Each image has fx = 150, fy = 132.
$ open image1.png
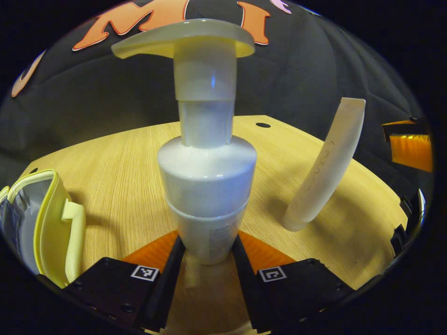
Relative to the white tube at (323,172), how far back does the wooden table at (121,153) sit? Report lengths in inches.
7.5 inches
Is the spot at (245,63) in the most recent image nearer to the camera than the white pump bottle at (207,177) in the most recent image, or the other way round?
the white pump bottle at (207,177) in the most recent image
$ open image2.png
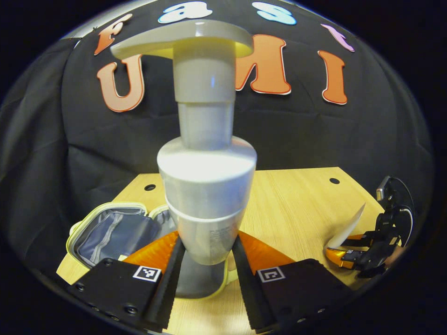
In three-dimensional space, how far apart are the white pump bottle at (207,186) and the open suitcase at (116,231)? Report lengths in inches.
18.0 inches
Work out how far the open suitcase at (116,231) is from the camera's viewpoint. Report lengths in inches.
12.8 inches
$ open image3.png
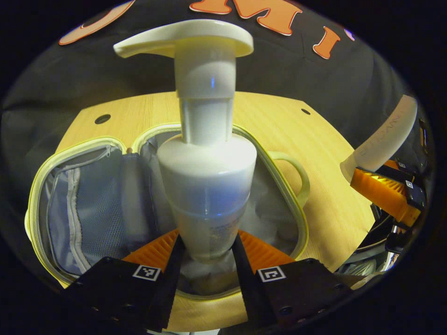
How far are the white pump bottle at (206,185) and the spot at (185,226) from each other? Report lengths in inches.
1.8 inches
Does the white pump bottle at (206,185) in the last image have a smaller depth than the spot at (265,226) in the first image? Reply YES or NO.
YES
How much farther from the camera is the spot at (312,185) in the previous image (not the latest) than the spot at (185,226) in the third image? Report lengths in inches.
19.0 inches
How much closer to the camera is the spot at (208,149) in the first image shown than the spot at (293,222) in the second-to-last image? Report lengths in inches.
13.3 inches
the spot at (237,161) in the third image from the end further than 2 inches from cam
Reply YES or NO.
YES
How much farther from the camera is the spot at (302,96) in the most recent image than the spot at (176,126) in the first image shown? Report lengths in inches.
8.3 inches
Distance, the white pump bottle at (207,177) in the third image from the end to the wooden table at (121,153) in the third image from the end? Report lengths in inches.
14.1 inches
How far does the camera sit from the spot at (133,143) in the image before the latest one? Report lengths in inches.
23.1 inches
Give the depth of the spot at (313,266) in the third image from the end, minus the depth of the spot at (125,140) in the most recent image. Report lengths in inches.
-9.9 inches
